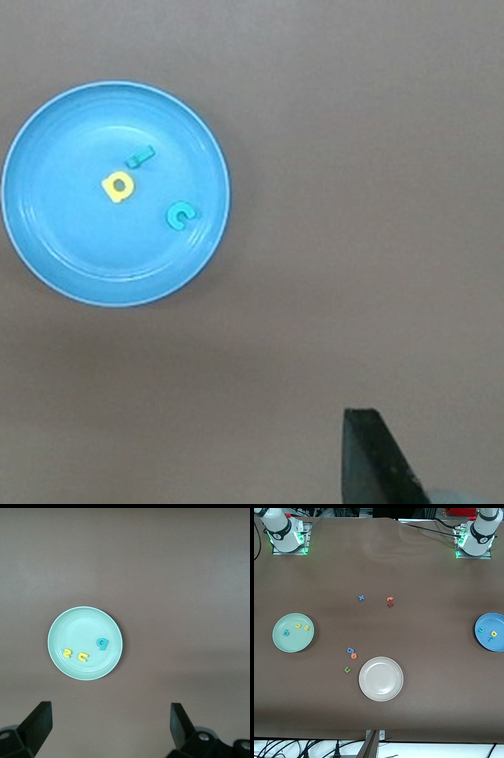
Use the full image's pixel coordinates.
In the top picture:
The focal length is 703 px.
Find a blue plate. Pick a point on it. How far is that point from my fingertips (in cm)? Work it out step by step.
Where the fingertips would meet: pixel (138, 424), depth: about 16.4 cm
Blue plate: pixel (65, 246), depth: about 62.6 cm
Ahead = object depth - fingertip depth = 62.6 - 16.4 = 46.2 cm
Right of the fingertips: about -9.4 cm
Down from the fingertips: about 1.5 cm
Straight-line distance = sqrt(ahead^2 + right^2 + down^2) = sqrt(46.2^2 + (-9.4)^2 + 1.5^2) = 47.2 cm
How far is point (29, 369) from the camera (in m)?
0.645
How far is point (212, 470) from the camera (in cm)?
65.9
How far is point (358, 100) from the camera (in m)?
0.631
